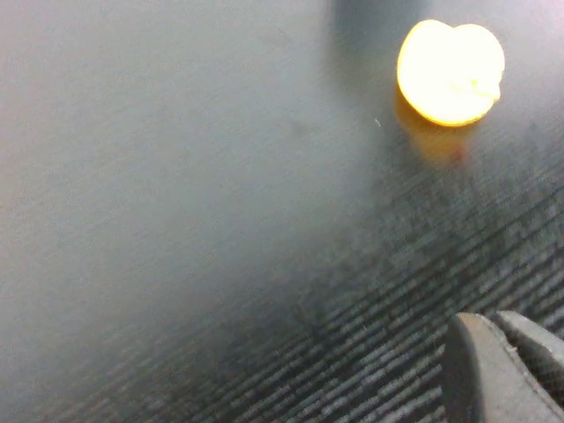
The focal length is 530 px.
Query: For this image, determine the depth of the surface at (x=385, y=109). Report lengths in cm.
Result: 29.1
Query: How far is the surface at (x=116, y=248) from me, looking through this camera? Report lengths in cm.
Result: 26.2
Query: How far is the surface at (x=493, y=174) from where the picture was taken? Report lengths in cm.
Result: 27.0
